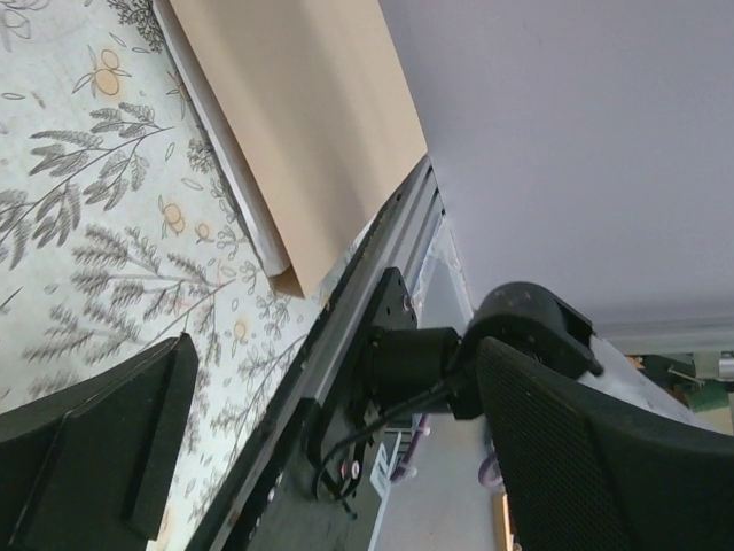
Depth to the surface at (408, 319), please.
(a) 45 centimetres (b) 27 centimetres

a

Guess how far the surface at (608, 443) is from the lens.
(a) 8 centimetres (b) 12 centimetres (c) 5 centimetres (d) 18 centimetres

a

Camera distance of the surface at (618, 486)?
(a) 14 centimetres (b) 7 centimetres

b

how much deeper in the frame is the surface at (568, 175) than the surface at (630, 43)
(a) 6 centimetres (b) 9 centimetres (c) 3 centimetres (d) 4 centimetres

b

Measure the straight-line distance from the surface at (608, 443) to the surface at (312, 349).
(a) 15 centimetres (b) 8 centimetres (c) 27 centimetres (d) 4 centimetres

c

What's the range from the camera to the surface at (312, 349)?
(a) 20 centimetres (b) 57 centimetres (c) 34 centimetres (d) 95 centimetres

c

